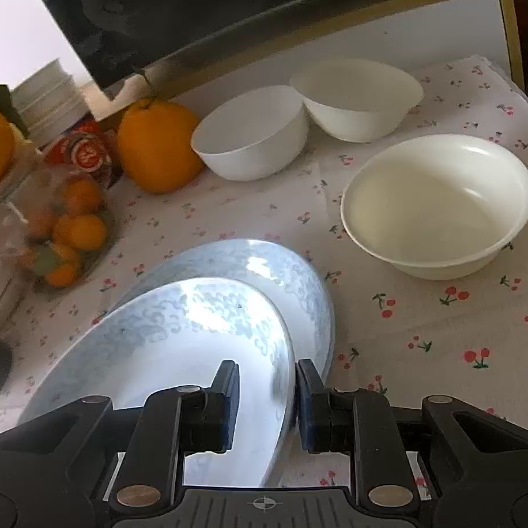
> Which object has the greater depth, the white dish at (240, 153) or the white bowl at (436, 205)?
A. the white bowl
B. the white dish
B
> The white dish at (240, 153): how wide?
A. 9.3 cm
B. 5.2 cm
A
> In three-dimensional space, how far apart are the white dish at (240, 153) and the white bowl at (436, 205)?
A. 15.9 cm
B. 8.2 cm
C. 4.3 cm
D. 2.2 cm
A
